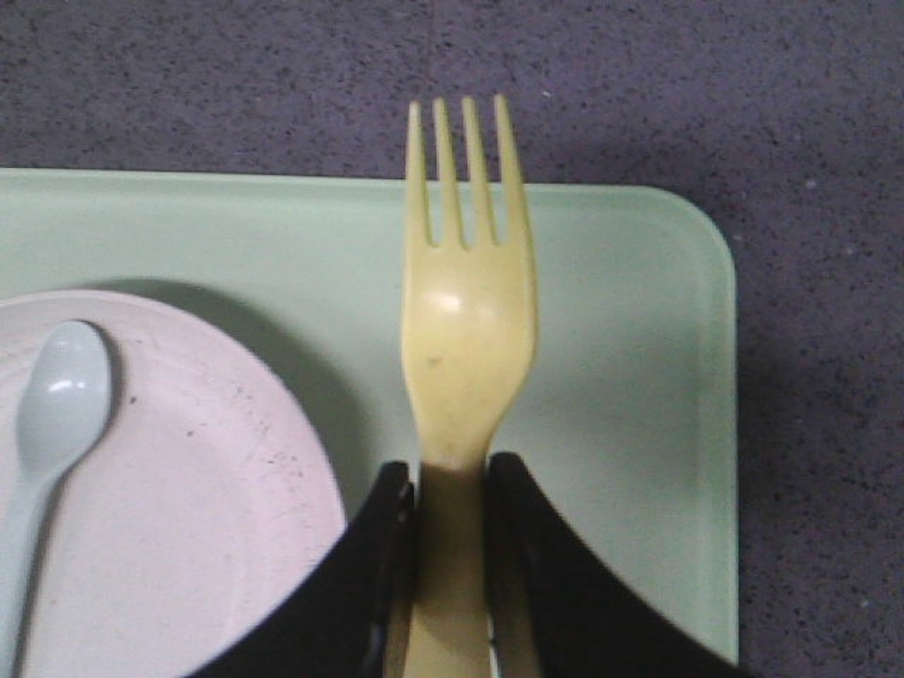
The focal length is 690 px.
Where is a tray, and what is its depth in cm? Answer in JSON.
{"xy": [619, 423], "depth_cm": 24.6}
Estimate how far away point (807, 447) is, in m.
0.245
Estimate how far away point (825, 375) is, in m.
0.249
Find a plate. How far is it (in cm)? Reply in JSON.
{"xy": [202, 507], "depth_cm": 24.3}
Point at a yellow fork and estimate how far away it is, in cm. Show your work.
Pixel: (469, 311)
Edge pixels: (407, 387), (520, 387)
Apparent size = 520 − 407 = 113 px
Actual size ≈ 1.9 cm
Distance = focal length × actual size / apparent size = 690 × 1.9 / 113 = 11.6 cm
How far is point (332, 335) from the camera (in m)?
0.254
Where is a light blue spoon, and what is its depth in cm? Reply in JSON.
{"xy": [64, 408], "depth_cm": 24.4}
